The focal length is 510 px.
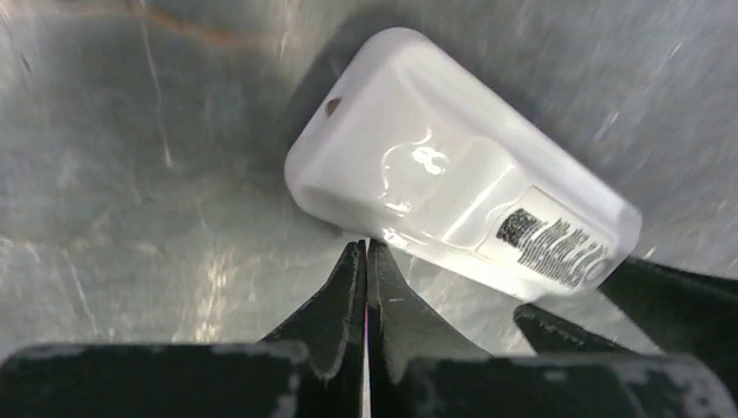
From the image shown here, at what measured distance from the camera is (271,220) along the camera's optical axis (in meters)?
0.139

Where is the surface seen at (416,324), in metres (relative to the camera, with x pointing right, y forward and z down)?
(0.008, 0.090, 0.020)

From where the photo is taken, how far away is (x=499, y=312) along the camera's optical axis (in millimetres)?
212

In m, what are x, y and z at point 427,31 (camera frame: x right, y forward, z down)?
(0.014, 0.122, -0.043)

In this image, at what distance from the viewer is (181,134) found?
0.375ft

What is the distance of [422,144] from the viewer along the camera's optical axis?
11.9 cm

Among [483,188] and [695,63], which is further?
[695,63]

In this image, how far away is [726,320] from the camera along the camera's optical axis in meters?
0.162

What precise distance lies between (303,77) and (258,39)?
1.4 cm

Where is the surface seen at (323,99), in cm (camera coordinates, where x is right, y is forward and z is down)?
(-1.1, 12.2, -2.6)

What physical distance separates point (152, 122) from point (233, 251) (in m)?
0.043

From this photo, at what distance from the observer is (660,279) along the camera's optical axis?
179 millimetres

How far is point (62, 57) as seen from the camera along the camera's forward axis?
0.096m

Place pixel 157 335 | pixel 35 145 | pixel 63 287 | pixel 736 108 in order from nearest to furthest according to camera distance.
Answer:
1. pixel 35 145
2. pixel 63 287
3. pixel 157 335
4. pixel 736 108

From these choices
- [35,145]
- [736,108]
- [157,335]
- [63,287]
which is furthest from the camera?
[736,108]

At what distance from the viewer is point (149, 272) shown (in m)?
0.134

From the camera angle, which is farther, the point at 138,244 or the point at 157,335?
the point at 157,335

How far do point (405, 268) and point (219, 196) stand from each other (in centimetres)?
7.1

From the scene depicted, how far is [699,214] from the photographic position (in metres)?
0.229

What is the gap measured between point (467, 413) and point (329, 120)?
0.090m

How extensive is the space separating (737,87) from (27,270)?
0.232 meters

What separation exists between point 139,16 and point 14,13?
2.0 cm
